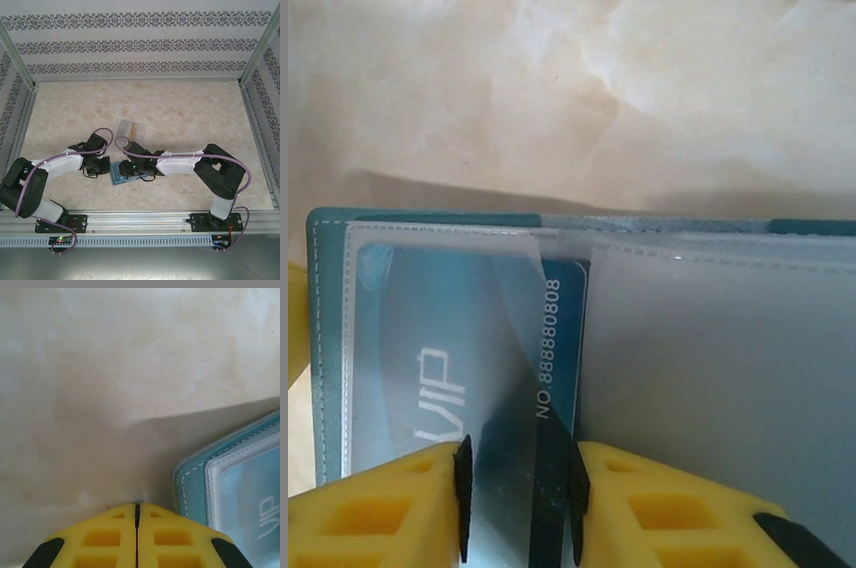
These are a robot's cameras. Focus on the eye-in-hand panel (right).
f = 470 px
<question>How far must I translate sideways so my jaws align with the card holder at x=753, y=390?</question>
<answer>right: 1.5 inches</answer>
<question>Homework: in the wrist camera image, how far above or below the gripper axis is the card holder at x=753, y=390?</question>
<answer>up: 0.9 inches</answer>
